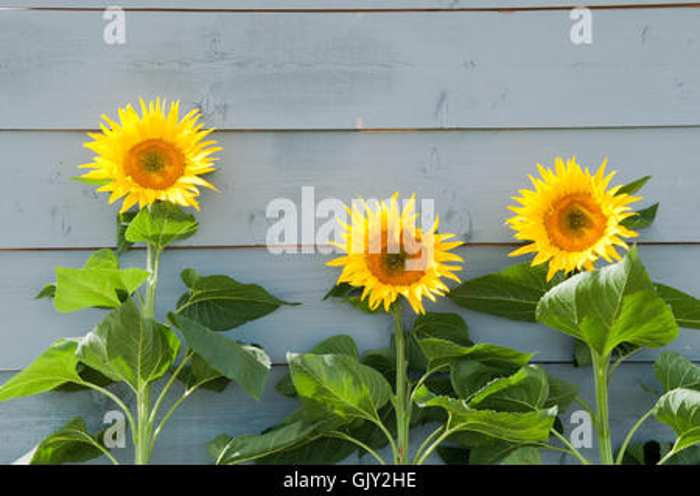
(1) Estimate the camera's range to the green stalk at 147,387. A rough figure will do.
Solution: roughly 1.3 metres
(2) Please estimate how far the sunflower center disc at 154,164 lies from the spot at 539,98. A rough figure will do.
Solution: roughly 0.5 metres
(3) Tell me how far into the scene the sunflower center disc at 154,164 sits, measured from the camera. A rough figure will do.
Solution: roughly 1.4 metres
(4) From this vantage point, how far off is the sunflower at 151,156? A rough figure will do.
Solution: roughly 1.4 metres
(5) From the camera, how far is the green leaf at 610,308? A rough figure will do.
Solution: roughly 1.3 metres
